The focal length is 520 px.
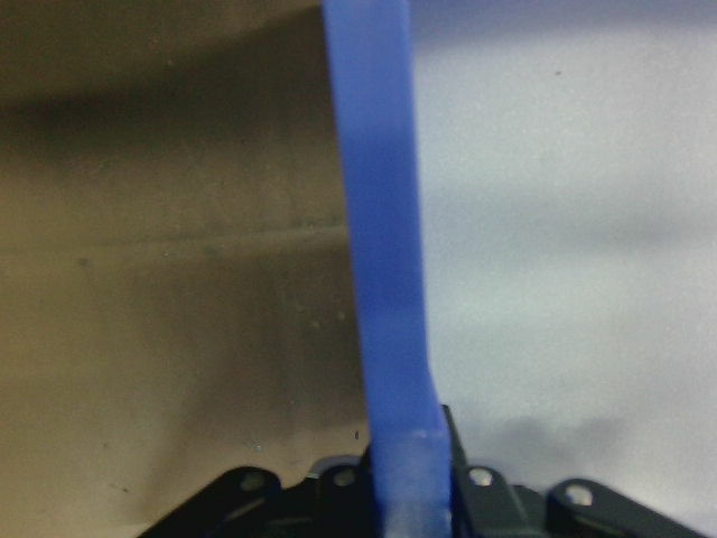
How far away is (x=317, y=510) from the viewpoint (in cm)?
10.2

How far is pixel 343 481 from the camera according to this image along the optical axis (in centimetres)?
11.4

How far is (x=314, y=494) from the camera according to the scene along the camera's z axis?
10.8cm

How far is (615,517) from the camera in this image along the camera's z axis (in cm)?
9.8

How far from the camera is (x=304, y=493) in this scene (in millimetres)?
107

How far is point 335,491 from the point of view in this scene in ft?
0.362

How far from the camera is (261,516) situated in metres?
0.100
